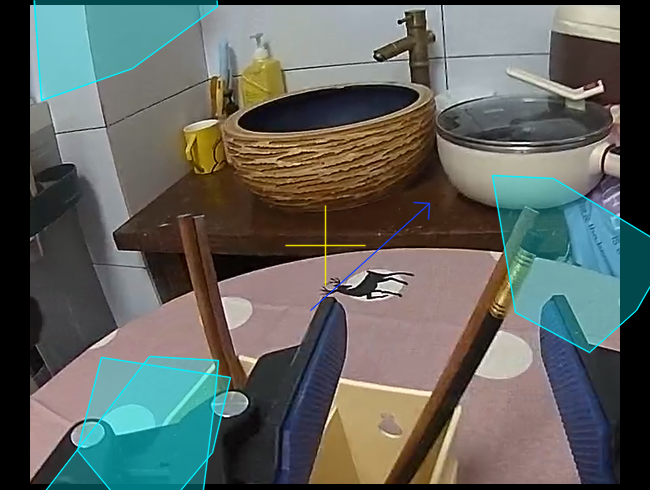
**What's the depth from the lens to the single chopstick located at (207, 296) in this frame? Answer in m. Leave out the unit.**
0.28

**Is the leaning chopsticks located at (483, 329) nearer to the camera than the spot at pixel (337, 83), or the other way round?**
leaning chopsticks located at (483, 329)

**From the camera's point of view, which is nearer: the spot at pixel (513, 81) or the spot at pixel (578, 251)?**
spot at pixel (578, 251)

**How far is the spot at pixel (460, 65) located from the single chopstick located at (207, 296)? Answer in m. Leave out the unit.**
0.93

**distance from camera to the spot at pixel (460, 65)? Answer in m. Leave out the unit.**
1.02

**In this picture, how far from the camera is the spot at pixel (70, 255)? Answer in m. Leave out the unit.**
1.00

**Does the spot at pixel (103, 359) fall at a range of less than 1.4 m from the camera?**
yes

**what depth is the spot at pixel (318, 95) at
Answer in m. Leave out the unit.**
1.04

